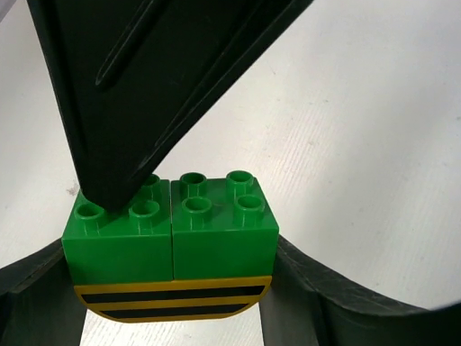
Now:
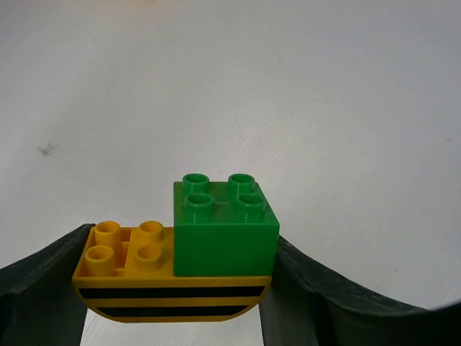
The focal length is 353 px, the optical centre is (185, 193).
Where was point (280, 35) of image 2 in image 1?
[271, 48]
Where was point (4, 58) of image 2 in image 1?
[31, 114]
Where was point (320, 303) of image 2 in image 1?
on the gripper
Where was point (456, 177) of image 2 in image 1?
out of view
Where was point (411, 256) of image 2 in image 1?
[435, 242]
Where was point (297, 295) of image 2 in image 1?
on the gripper
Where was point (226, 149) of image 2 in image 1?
[233, 163]
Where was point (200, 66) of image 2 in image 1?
hidden
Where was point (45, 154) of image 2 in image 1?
[72, 192]
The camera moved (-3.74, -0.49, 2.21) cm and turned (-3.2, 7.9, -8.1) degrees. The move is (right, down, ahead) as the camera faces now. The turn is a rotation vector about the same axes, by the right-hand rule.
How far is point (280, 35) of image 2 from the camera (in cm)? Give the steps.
In image 1: (271, 48)
Lens distortion: small
Without the rotation = (271, 48) rotated by (3.2, -7.9, 8.1) degrees = (243, 39)
Parallax in x = 243 - 280 = -37 px
Pixels from centre = 243 - 185 = 58 px
Depth = (focal length * move right - pixels from centre * move ahead) / parallax = (353 * (-3.74) - 58 * 2.21) / (-37) = (-1320.22 - 128.18) / (-37) = -1448.4 / (-37) = 39.1 cm
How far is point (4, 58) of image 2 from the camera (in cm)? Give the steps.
In image 1: (31, 114)
Lens distortion: small
Without the rotation = (31, 114) rotated by (3.2, -7.9, 8.1) degrees = (-18, 60)
Parallax in x = -18 - 4 = -22 px
Pixels from centre = -18 - 185 = -203 px
Depth = (focal length * move right - pixels from centre * move ahead) / parallax = (353 * (-3.74) - (-203) * 2.21) / (-22) = (-1320.22 - (-448.63)) / (-22) = -871.59 / (-22) = 39.6 cm
